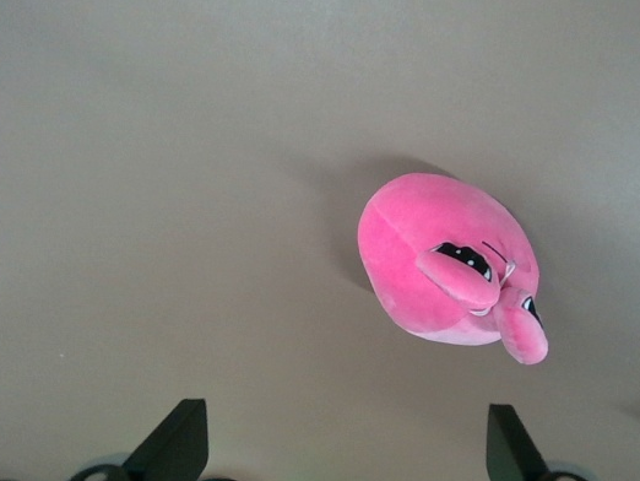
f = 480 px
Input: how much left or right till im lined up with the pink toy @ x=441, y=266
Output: Something like 57 mm right.
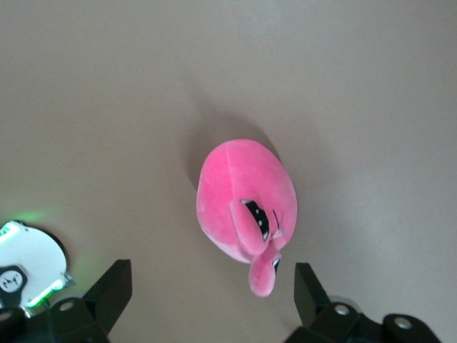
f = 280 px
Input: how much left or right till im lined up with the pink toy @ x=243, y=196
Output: Something like 25 mm right.
